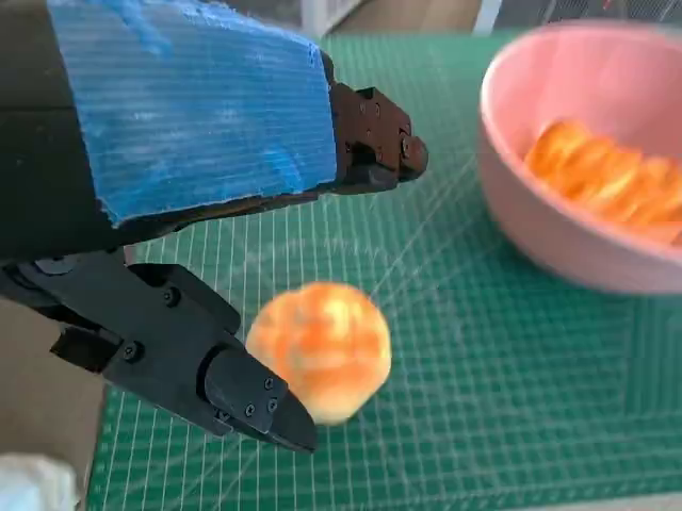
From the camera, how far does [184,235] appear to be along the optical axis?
29.9 centimetres

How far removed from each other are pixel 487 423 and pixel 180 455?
0.172 meters

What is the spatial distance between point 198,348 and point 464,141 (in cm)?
32.3

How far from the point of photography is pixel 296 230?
0.996 feet

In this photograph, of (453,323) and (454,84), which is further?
(454,84)

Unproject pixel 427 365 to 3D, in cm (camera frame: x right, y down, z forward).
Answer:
(5.4, 6.5, 25.3)

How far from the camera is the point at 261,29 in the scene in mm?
67

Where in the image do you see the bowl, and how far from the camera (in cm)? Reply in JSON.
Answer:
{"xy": [564, 234], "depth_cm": 20.8}

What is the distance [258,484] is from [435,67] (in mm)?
386

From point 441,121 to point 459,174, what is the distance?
62mm

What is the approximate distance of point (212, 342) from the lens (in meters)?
0.091

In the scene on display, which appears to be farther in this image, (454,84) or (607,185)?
(454,84)

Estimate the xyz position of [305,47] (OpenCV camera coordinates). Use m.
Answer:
(-0.006, -0.038, 0.074)

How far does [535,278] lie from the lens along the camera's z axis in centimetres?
28.7

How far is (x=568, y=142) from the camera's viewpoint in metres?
0.272

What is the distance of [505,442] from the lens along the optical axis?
23.1cm

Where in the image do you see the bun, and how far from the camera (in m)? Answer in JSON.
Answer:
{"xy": [322, 349], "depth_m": 0.208}

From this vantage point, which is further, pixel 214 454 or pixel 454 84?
pixel 454 84

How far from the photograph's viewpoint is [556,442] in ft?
0.760
